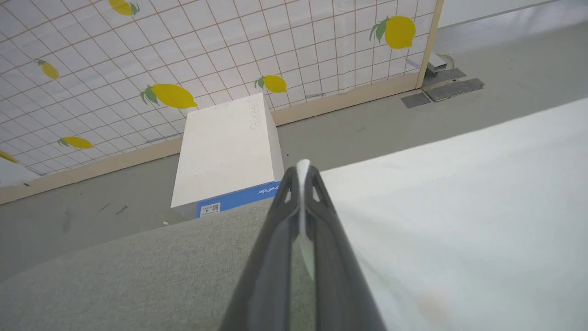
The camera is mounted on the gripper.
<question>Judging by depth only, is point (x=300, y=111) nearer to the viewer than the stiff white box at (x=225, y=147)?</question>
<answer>No.</answer>
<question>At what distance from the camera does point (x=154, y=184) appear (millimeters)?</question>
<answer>Looks like 705 millimeters.</answer>
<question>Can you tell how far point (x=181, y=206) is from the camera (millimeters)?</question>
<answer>It's 467 millimeters away.</answer>
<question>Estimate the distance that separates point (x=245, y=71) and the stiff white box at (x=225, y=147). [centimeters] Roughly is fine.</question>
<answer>Around 20 centimeters.</answer>
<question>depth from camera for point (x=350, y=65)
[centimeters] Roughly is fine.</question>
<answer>Around 61 centimeters.</answer>
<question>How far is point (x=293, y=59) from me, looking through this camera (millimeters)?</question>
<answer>568 millimeters or so.</answer>
